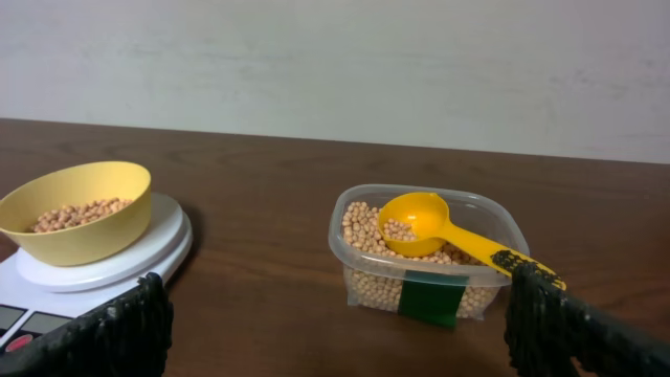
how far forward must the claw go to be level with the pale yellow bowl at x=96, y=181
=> 240 millimetres
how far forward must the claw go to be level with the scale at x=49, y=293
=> 141 millimetres
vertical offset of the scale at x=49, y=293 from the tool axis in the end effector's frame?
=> 124 millimetres down
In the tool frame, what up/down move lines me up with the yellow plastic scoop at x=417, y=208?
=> 83 millimetres down
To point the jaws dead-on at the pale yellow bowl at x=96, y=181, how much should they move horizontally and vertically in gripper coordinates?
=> 241 millimetres left; 67 millimetres down
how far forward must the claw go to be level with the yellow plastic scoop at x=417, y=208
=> 216 millimetres
